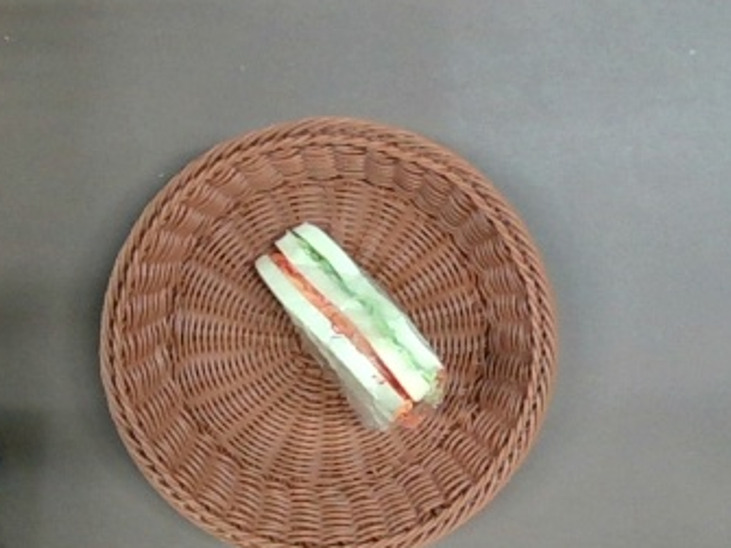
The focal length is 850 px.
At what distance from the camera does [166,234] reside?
54.0 cm

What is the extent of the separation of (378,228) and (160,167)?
0.15 m

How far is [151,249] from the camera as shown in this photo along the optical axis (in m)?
0.54

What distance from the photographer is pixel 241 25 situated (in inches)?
22.39

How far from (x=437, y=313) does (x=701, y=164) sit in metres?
0.21

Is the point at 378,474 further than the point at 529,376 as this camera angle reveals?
Yes

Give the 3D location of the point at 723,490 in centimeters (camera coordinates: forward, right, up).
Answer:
(62.5, 26.1, -15.9)

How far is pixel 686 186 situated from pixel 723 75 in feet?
0.26

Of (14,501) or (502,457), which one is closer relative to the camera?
(502,457)

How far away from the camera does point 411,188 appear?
55.9 cm

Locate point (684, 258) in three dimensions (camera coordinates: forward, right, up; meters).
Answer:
(0.605, 0.223, 0.010)

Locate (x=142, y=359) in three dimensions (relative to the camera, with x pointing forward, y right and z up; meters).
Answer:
(0.556, -0.149, -0.057)

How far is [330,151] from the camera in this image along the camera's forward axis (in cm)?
53.9

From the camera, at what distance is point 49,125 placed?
0.57m

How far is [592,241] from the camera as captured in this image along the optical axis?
60.0 centimetres

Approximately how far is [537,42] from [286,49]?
6.67 inches

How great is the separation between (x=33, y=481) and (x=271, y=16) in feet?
1.21

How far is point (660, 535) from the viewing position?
2.055 feet

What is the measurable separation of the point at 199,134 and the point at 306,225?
0.336 feet

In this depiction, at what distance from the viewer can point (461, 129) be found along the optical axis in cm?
58.5
